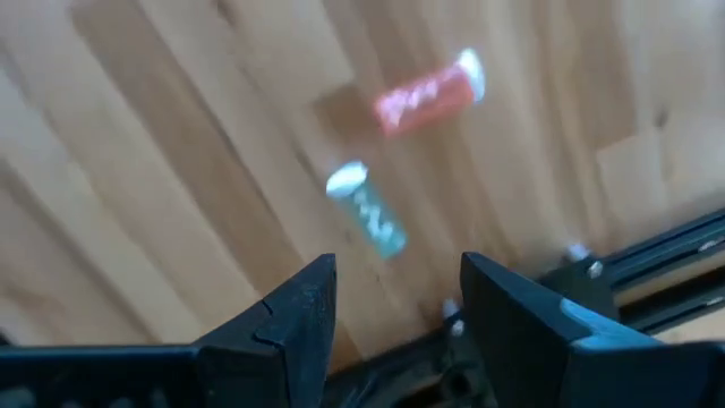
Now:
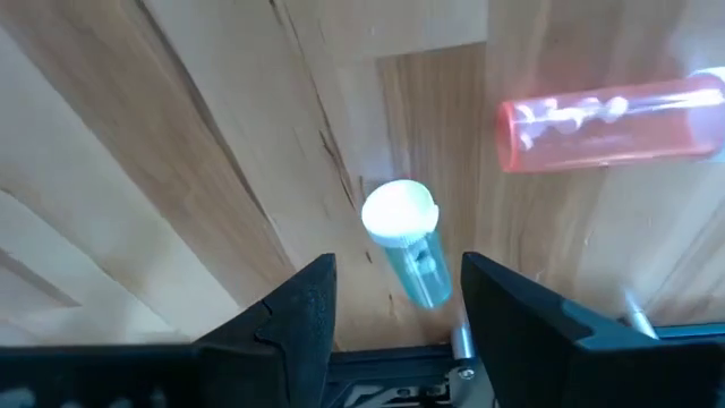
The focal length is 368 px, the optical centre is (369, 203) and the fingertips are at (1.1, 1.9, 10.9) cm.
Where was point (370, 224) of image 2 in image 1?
[336, 198]
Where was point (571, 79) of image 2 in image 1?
[401, 71]
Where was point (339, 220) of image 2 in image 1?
[319, 207]
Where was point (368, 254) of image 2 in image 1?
[348, 235]
